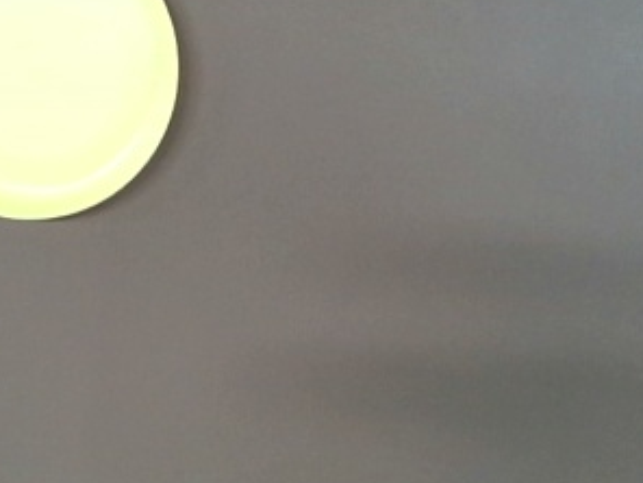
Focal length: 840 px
Prompt: How far is point (77, 394) away from point (424, 357) in millimetres?
Response: 229 millimetres

Prompt: Depth of point (594, 135) from the viewer in millimetres?
Response: 552 millimetres

Prompt: Can you estimate how far point (474, 77) is from point (55, 18) in millimetres?
Response: 259 millimetres

Prompt: Find the distance between point (55, 18) and the camera. [millimetres]
Response: 488 millimetres

Prompt: From the camera, how far is point (424, 357) in millimetres?
Response: 566 millimetres

Prompt: Point (594, 135) from point (452, 477), distance in millimetres?
Response: 240 millimetres

Prompt: Range to point (452, 477) in millimetres?
Response: 585 millimetres

Prompt: Find the distance between point (77, 394) and the camera. [millimetres]
Response: 542 millimetres

